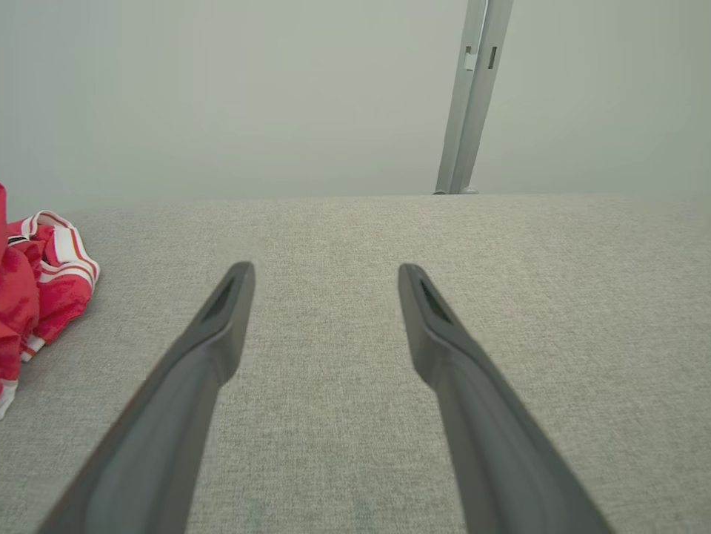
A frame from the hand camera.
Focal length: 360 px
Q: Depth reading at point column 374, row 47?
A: Roughly 59.4 centimeters.
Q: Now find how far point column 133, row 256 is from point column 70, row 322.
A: Roughly 8.4 centimeters.
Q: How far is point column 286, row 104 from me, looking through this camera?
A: Roughly 62.9 centimeters.
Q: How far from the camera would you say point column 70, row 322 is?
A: Roughly 24.1 centimeters.
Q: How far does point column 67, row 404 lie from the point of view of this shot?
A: Roughly 19.3 centimeters.
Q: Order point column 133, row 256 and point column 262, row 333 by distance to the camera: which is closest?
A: Point column 262, row 333.
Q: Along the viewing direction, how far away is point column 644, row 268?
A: Roughly 32.9 centimeters.
